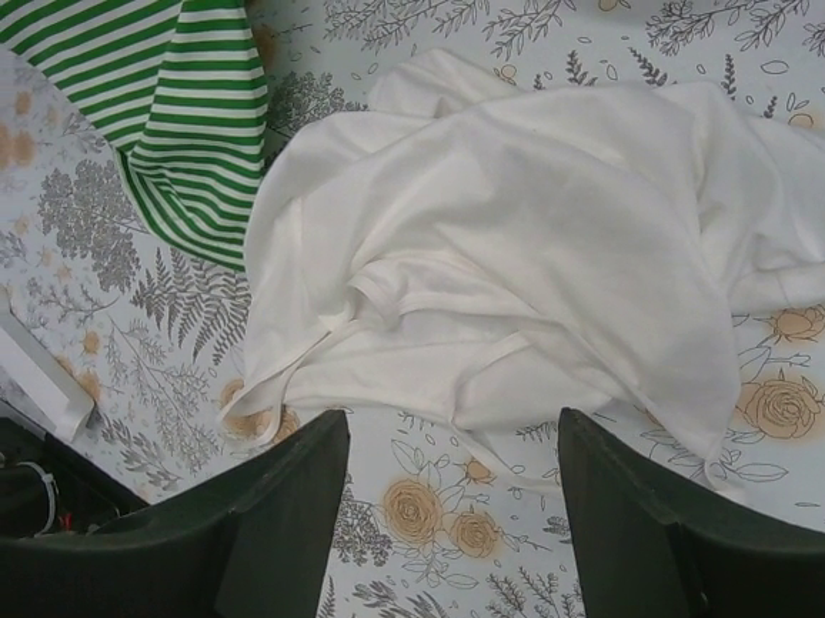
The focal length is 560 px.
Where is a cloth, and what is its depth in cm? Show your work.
Location: (480, 256)
Endpoints: (249, 233), (818, 302)
Apparent size = √((818 - 249)² + (302 - 233)²) = 573 px
True size ≈ 29.8 cm
Depth = focal length × true size / apparent size = 560 × 29.8 / 573 = 29.1 cm
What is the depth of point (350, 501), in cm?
35.6
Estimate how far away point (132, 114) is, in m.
0.350
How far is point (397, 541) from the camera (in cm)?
34.3
